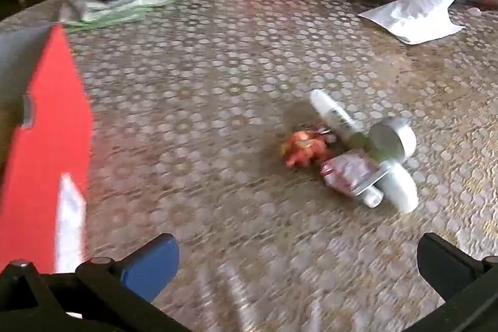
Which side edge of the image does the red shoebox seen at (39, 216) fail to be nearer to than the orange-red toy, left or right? right
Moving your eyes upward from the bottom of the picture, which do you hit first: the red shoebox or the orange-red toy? the red shoebox
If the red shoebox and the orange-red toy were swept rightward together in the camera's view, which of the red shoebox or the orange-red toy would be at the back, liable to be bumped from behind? the red shoebox
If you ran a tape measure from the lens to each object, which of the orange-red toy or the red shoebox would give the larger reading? the orange-red toy
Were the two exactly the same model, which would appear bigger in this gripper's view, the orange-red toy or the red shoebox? the red shoebox
